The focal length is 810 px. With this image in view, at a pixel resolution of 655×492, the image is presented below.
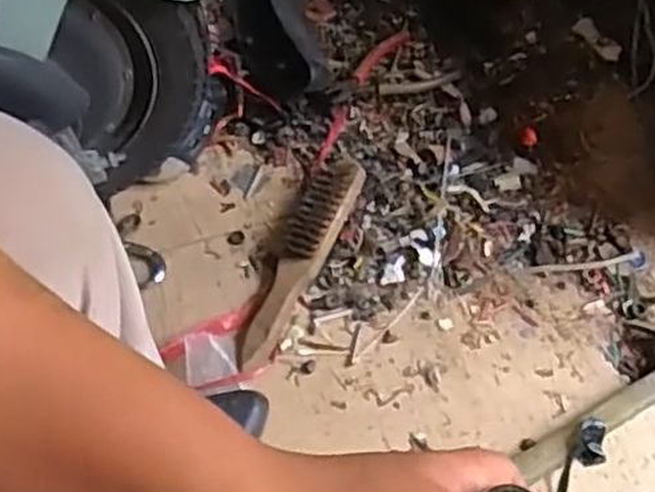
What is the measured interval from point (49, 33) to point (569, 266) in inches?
20.96

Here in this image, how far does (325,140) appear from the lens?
0.923 metres

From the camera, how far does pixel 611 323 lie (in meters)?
0.794

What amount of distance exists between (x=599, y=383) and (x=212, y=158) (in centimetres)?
48.0

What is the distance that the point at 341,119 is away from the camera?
0.930 m

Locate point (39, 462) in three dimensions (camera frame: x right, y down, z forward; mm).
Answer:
(-94, 71, 267)

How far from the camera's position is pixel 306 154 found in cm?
92.1

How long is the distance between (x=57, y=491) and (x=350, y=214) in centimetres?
61.4

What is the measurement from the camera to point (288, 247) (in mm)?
827

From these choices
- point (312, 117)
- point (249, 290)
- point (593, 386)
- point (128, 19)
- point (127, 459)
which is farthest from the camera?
point (312, 117)

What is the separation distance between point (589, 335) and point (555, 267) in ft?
0.257

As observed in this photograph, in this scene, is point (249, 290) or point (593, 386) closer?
point (593, 386)

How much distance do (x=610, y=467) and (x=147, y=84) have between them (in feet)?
1.780

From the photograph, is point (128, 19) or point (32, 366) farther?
point (128, 19)

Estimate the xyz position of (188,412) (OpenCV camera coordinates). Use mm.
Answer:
(-46, 56, 271)

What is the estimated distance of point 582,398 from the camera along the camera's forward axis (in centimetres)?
75.6

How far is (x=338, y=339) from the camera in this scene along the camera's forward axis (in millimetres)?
802

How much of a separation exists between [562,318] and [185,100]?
422 mm

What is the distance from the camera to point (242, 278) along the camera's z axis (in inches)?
33.26

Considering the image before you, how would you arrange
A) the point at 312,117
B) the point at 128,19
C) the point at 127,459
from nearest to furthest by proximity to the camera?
the point at 127,459 → the point at 128,19 → the point at 312,117

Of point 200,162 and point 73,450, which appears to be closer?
point 73,450

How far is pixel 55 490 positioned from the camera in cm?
26.9

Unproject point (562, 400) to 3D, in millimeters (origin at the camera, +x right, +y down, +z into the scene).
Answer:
(223, 147, 758)
